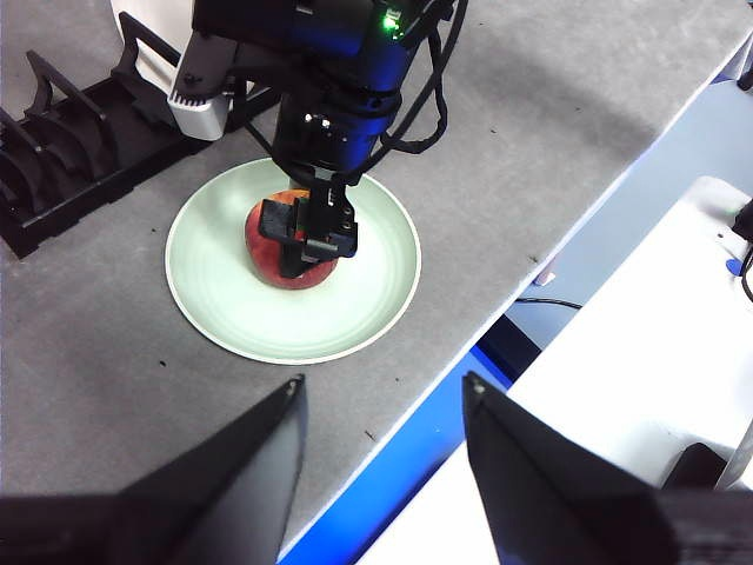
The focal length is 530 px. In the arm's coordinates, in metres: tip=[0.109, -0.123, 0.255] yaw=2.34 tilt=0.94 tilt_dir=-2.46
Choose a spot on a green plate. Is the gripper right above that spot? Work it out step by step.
Green plate: at (213, 306)
Spot straight below the gripper: (343, 542)
Gap right in the picture: about -0.106 m
Gap up in the picture: about 0.160 m
Picture right, in the arm's axes = (cos(yaw), sin(yaw)) = (cos(2.34), sin(2.34)) = (-0.696, 0.718)
Picture up, in the arm's axes = (-sin(yaw), cos(yaw)) = (-0.718, -0.696)
Move = gap right * picture right + gap up * picture up = -0.106 * (-0.696, 0.718) + 0.160 * (-0.718, -0.696) = (-0.041, -0.187) m
Target = tip + move = (0.109, -0.123) + (-0.041, -0.187) = (0.068, -0.310) m
Distance to move = sqrt((-0.041)^2 + (-0.187)^2) = 0.191 m
Lined up (within 0.02 m)? 0.191 >= 0.02, so no
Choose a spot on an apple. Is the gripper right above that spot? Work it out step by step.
Apple: at (277, 252)
Spot straight below the gripper: (343, 542)
Gap right in the picture: about -0.059 m
Gap up in the picture: about 0.184 m
Picture right, in the arm's axes = (cos(yaw), sin(yaw)) = (cos(2.34), sin(2.34)) = (-0.696, 0.718)
Picture up, in the arm's axes = (-sin(yaw), cos(yaw)) = (-0.718, -0.696)
Move = gap right * picture right + gap up * picture up = -0.059 * (-0.696, 0.718) + 0.184 * (-0.718, -0.696) = (-0.091, -0.170) m
Target = tip + move = (0.109, -0.123) + (-0.091, -0.170) = (0.018, -0.293) m
Distance to move = sqrt((-0.091)^2 + (-0.170)^2) = 0.193 m
Lined up (within 0.02 m)? 0.193 >= 0.02, so no
